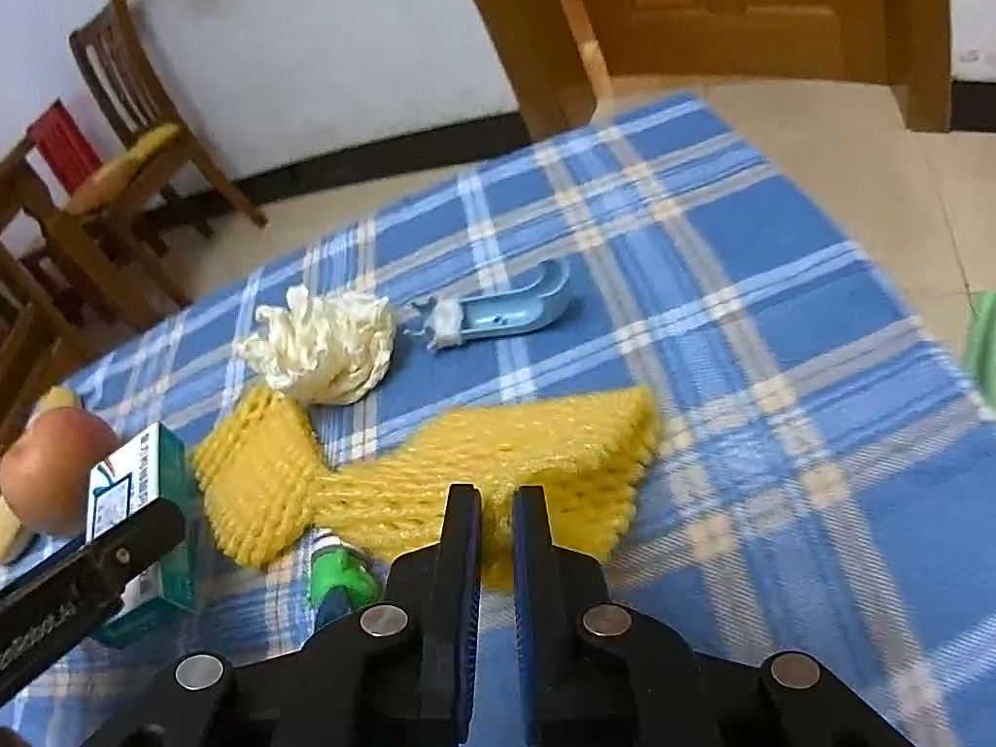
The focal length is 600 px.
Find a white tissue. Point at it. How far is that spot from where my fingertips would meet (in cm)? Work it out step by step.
Where the fingertips would meet: pixel (505, 512), depth ≈ 12.9 cm
White tissue: pixel (322, 351), depth ≈ 23.5 cm
Forward = object depth - fingertip depth = 23.5 - 12.9 = 10.6 cm
Right of the fingertips ≈ -7.3 cm
Down from the fingertips ≈ -3.5 cm
Total distance = sqrt(forward^2 + right^2 + down^2) = sqrt(10.6^2 + (-7.3)^2 + (-3.5)^2) = 13.3 cm
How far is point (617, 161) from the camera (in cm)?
30.3
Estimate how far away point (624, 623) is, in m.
0.07
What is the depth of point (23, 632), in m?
0.10
